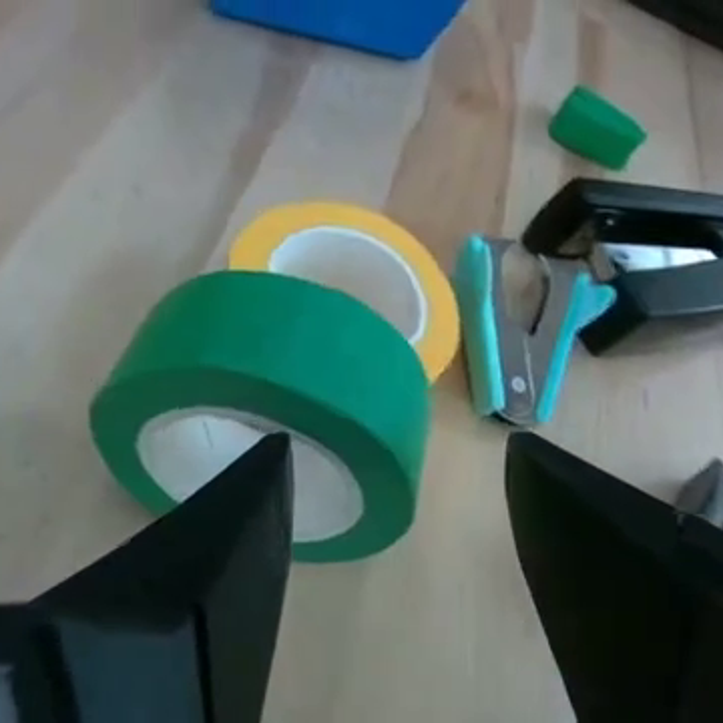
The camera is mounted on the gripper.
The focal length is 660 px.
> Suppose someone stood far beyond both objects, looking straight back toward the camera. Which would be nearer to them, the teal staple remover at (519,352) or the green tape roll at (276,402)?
the teal staple remover
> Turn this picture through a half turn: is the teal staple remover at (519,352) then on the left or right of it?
left
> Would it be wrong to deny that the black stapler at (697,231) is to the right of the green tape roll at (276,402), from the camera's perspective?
yes
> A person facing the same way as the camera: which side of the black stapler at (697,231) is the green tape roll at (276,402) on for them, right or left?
left
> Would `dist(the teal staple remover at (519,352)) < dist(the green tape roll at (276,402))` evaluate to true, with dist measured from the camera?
no
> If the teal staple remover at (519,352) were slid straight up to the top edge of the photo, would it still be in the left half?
no
